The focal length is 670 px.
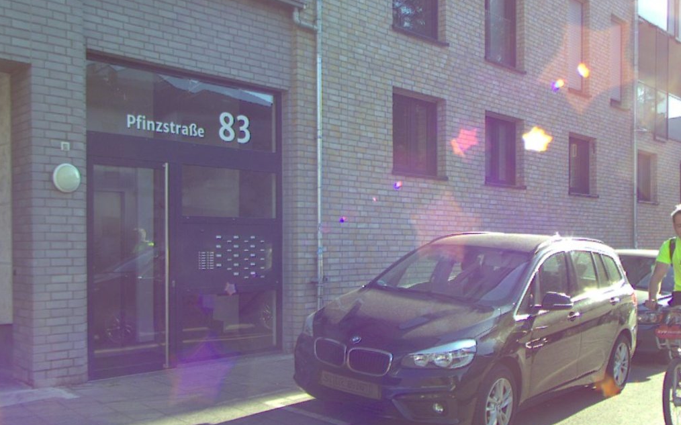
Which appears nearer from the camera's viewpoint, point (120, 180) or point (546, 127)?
point (120, 180)

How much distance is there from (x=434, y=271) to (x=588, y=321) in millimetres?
1633

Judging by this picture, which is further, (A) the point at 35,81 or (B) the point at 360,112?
(B) the point at 360,112

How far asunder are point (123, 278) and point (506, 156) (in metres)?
7.85

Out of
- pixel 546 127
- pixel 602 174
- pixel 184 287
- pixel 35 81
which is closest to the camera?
pixel 35 81

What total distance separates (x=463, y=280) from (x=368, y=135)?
3.13 m

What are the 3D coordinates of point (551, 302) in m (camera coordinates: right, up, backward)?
(1.77, -0.74, -5.81)

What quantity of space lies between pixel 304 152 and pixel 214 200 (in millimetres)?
2170

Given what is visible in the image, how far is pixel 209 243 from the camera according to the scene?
785cm

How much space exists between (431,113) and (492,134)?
6.27 ft

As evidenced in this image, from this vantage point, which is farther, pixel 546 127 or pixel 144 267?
pixel 546 127

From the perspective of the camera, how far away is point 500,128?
12945mm

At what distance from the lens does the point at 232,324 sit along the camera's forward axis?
1219cm

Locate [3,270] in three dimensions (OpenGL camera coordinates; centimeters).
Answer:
(-352, -58, -664)

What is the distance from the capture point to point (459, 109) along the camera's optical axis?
1148cm

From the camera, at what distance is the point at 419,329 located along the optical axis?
520 cm

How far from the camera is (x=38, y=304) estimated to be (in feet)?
19.9

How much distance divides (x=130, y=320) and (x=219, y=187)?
2.39 m

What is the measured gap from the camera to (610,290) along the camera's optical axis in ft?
22.9

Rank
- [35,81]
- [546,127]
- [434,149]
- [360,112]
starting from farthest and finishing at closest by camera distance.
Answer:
[546,127] > [434,149] > [360,112] > [35,81]

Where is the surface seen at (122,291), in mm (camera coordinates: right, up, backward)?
(-3039, -1051, -9011)

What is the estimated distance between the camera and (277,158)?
8.71m

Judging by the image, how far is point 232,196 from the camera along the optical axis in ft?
33.3
